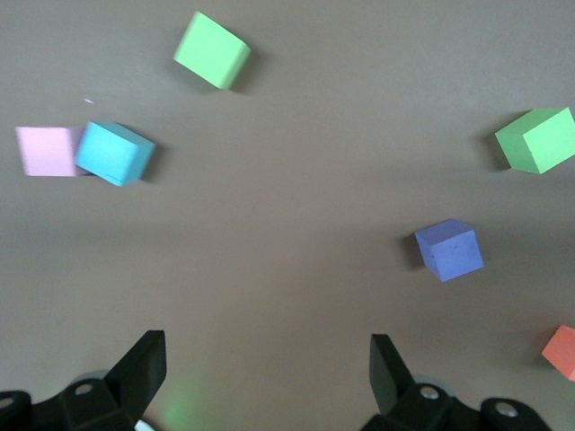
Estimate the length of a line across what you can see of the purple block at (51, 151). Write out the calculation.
Actual span ≈ 6.7 cm
Edges: (20, 151), (75, 151)
Span in pixels = 75 − 20 = 55 px
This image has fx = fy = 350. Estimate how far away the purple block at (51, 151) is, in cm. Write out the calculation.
Depth = focal length × actual span ÷ span in pixels = 350 × 6.7 ÷ 55 = 42.6 cm
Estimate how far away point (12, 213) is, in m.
0.508
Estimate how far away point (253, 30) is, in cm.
44.6
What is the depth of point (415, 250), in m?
0.538
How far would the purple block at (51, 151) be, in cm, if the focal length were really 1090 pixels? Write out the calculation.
Depth = focal length × actual span ÷ span in pixels = 1090 × 6.7 ÷ 55 = 132.8 cm
